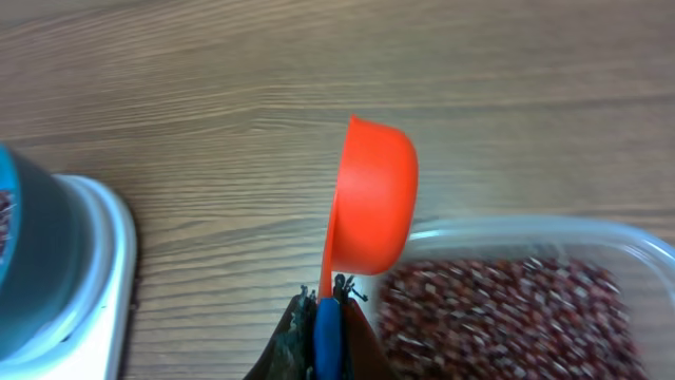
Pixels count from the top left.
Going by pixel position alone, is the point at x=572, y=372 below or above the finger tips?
Below
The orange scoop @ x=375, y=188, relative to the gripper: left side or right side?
Right
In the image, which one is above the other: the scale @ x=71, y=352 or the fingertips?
The fingertips
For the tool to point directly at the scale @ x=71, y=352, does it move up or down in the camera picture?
Down
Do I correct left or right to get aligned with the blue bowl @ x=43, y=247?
Left
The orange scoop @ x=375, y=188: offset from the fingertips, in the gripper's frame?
1.3 cm to the right / 2.5 cm up / 2.8 cm forward
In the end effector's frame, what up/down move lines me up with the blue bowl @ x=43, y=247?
4.7 cm down
